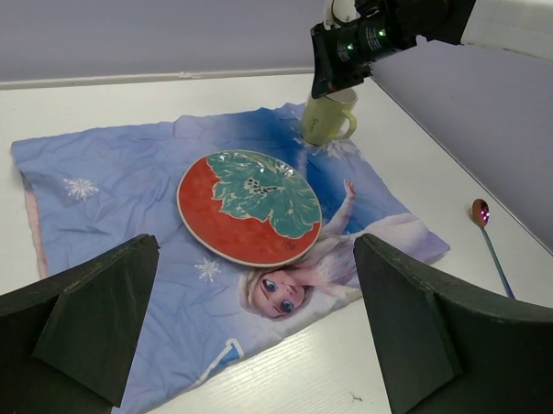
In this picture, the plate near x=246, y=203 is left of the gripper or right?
Left
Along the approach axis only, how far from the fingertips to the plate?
0.25 m
